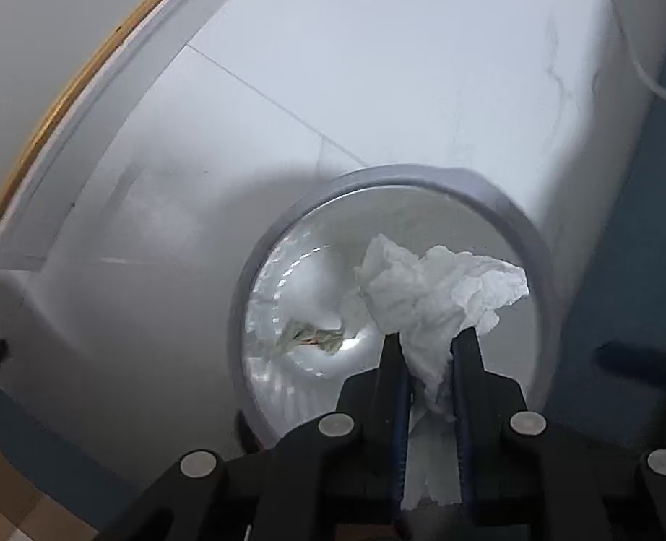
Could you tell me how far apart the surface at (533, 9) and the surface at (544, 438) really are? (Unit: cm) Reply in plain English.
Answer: The straight-line distance between the surface at (533, 9) and the surface at (544, 438) is 65.2 centimetres.
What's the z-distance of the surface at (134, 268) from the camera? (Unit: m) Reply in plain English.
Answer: The depth of the surface at (134, 268) is 0.445 metres.
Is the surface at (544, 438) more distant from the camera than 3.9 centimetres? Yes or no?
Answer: Yes
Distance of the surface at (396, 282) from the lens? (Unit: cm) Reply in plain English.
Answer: The distance between the lens and the surface at (396, 282) is 12.4 centimetres.
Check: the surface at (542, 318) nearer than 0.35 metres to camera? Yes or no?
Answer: Yes
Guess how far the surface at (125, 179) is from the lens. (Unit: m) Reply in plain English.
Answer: Along the camera's viewing axis, the surface at (125, 179) is 0.444 metres out.
